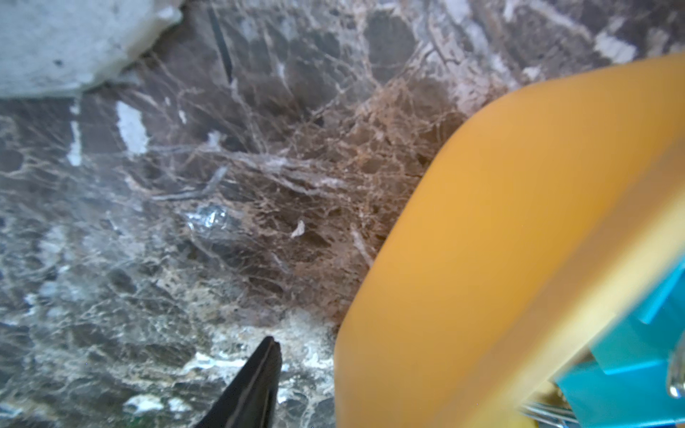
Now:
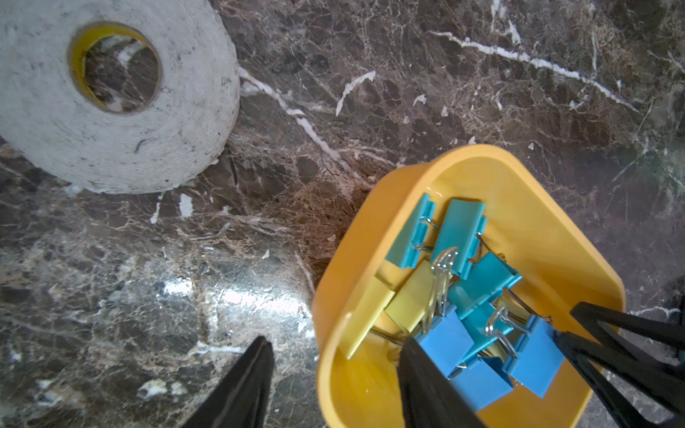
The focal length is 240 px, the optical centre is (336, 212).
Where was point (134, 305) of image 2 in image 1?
[85, 303]
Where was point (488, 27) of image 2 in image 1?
out of view
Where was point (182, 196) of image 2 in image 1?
[120, 108]
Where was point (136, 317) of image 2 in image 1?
[92, 320]
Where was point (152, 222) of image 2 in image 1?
[73, 162]
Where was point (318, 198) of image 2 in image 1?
[407, 119]
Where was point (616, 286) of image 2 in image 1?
out of view
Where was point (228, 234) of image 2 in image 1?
[224, 191]
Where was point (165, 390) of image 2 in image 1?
[161, 406]
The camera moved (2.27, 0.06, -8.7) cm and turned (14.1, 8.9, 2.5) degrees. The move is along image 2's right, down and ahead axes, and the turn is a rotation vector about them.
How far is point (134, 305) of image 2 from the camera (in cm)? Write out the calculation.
Same point in image 1: (85, 303)
Lens distortion: small
With the camera's turn undone = (85, 303) rotated by (-14.1, -8.9, -2.5) degrees = (-60, 430)
Parallax in x = -60 - 134 = -194 px
Pixels from centre = -60 - 336 = -396 px
Depth = (focal length · move right - pixels from centre · move ahead) / parallax = (240 · 2.27 - (-396) · (-8.7)) / (-194) = (544.8 - 3445.2) / (-194) = -2900.4 / (-194) = 15.0 cm
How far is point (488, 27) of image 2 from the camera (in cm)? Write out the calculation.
Same point in image 1: out of view, so can't triangulate
Estimated depth ≈ 19.9 cm
